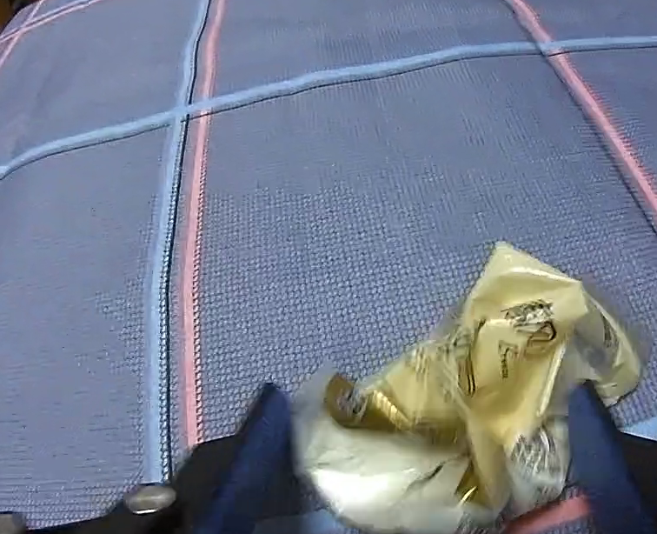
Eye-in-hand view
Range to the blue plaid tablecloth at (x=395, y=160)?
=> ~17.3cm
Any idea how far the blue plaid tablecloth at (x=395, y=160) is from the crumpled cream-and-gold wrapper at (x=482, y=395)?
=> ~9.7cm
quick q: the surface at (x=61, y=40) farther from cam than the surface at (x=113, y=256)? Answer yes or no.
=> Yes
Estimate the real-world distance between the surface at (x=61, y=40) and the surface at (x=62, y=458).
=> ~25.8cm
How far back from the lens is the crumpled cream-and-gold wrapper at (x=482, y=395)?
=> ~9.6cm
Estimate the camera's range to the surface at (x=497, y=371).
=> ~9.6cm
